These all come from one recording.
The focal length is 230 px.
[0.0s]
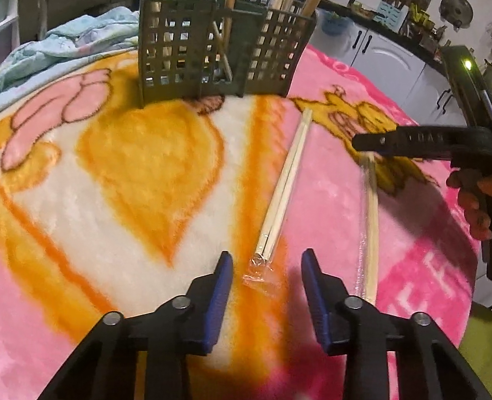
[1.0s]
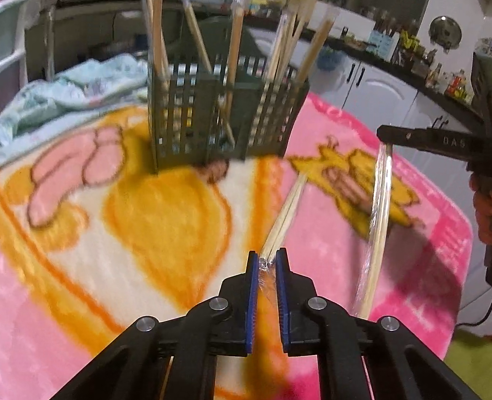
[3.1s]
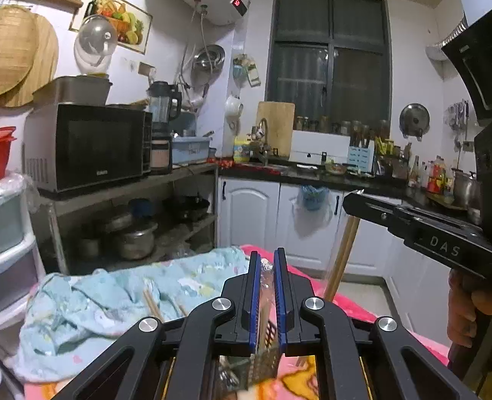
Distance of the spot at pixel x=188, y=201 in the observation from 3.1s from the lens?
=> I'd estimate 61.3 in.
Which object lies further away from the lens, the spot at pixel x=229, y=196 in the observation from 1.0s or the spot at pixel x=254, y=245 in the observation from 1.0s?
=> Looks like the spot at pixel x=229, y=196 in the observation from 1.0s.
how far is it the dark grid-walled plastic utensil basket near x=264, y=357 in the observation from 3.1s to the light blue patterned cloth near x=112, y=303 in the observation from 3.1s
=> approx 13.9 in
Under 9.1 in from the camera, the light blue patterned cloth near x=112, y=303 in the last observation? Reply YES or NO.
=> NO.
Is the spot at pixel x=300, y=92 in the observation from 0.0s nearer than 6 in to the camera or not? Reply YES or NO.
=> NO.
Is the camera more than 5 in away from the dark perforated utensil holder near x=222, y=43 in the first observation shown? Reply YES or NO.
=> YES.
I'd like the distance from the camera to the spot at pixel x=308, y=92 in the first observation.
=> I'd estimate 11.6 in.
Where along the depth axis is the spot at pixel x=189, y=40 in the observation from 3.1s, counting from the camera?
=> Roughly 58.4 in from the viewpoint.
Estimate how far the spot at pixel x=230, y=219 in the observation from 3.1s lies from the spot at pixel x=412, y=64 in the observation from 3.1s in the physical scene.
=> Best guess: 82.5 in.
